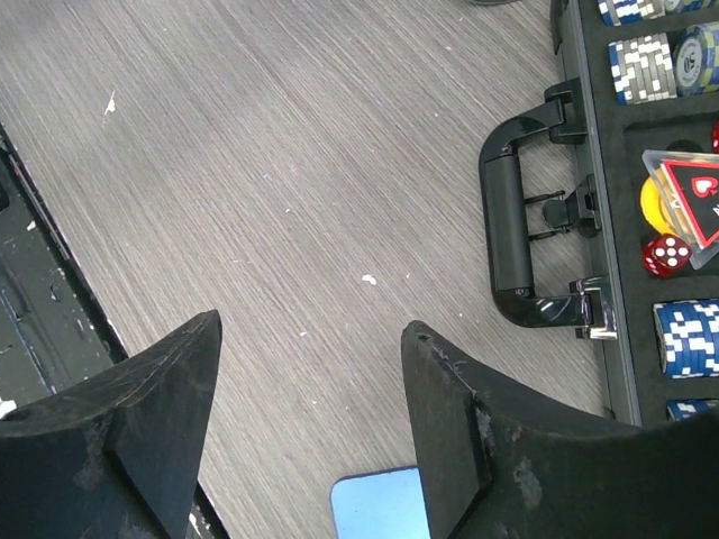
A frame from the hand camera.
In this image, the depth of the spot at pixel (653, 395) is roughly 27 centimetres.
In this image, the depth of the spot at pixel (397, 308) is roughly 35 centimetres.
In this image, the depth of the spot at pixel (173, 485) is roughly 10 centimetres.
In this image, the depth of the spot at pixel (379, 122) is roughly 37 centimetres.
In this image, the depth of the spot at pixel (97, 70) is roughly 42 centimetres.
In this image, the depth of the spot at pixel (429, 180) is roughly 36 centimetres.
